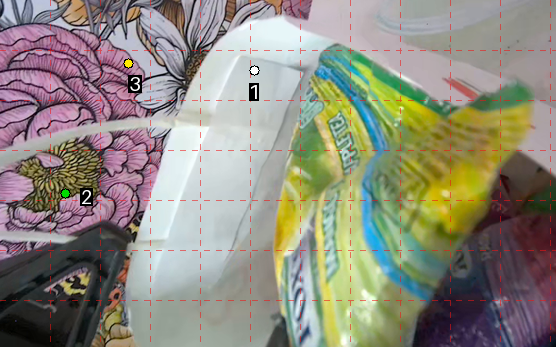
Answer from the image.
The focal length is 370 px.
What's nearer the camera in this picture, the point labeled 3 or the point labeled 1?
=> the point labeled 1
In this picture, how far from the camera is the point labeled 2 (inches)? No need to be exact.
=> 21 inches
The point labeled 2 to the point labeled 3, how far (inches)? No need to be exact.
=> 7 inches
